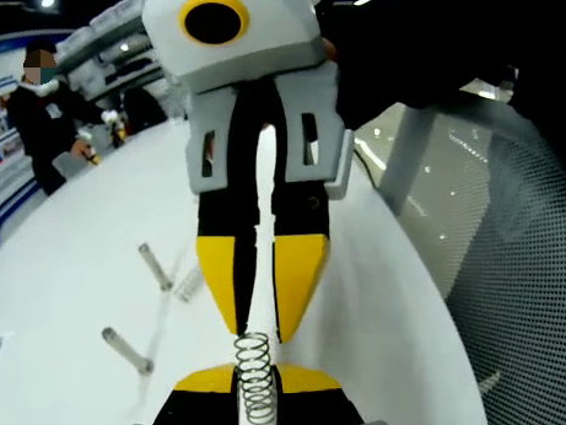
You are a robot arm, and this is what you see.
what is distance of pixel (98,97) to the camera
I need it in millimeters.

About 1905 millimeters

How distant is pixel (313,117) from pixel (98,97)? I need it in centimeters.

About 275 centimeters

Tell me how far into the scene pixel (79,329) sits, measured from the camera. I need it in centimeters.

About 21 centimeters

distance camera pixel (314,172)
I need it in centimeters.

About 10 centimeters

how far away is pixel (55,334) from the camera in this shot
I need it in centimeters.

About 20 centimeters

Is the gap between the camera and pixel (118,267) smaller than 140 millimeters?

No

